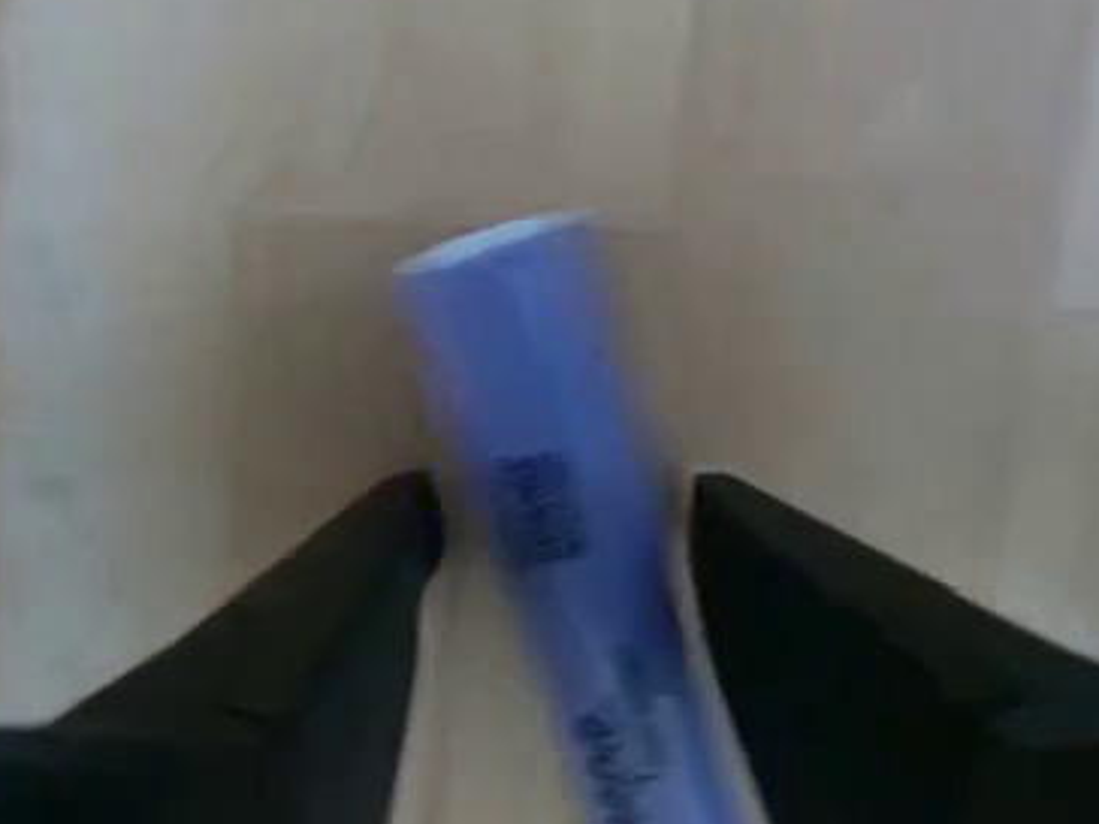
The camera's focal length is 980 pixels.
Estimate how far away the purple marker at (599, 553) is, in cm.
9.8
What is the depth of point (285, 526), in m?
0.09
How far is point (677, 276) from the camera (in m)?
0.09
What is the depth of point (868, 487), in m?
0.10
